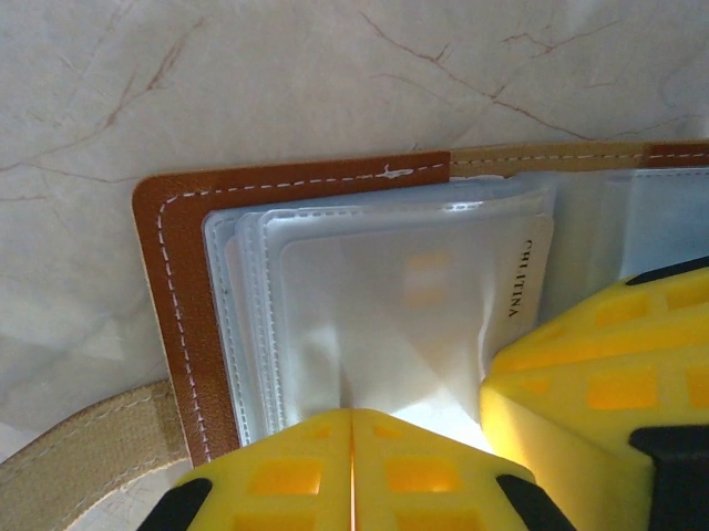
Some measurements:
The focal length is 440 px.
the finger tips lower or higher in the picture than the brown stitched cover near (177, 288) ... Lower.
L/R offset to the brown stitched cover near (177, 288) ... Left 31 millimetres.
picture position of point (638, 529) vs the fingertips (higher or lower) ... Lower.
